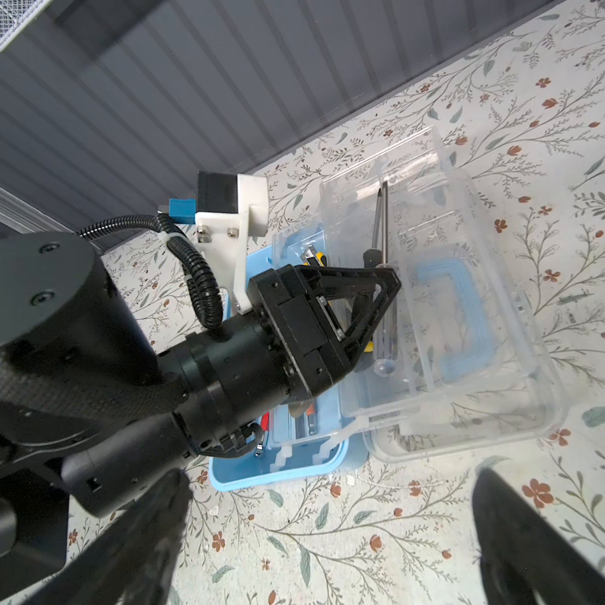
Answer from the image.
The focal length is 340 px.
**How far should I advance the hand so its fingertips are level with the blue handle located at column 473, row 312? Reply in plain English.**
Counting only the direction the gripper points, the blue handle located at column 473, row 312 is ahead of the jaw tips by 24.6 centimetres.

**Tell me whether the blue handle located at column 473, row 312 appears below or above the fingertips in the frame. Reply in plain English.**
In the frame, the blue handle located at column 473, row 312 is above the fingertips.

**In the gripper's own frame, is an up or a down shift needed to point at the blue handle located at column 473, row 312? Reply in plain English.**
In the gripper's own frame, pointing straight at the blue handle located at column 473, row 312 requires the gripper to move down.

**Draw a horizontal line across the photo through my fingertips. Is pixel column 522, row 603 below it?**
Yes.

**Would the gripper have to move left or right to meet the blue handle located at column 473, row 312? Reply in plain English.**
In the photo, the blue handle located at column 473, row 312 is found to the right of the gripper.

